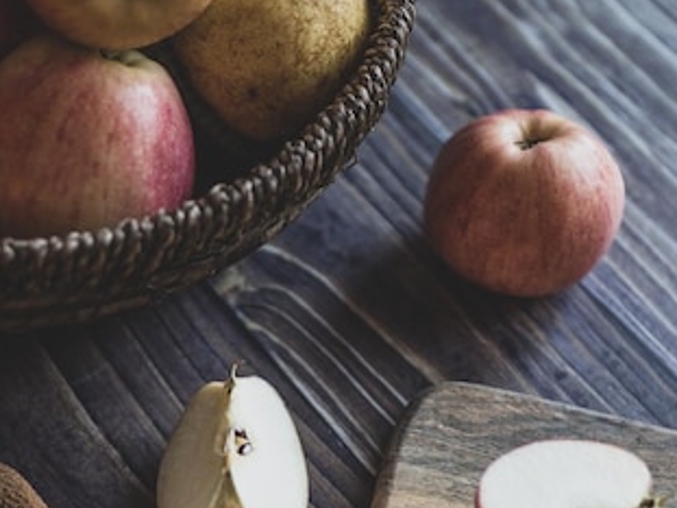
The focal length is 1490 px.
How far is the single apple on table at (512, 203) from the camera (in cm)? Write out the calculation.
Edges: (424, 199), (625, 199)
Real size ≈ 10.7 cm
Size in the image = 625 - 424 = 201 px
Distance = focal length * real size / size in the image = 1490 * 10.7 / 201 = 79.3 cm
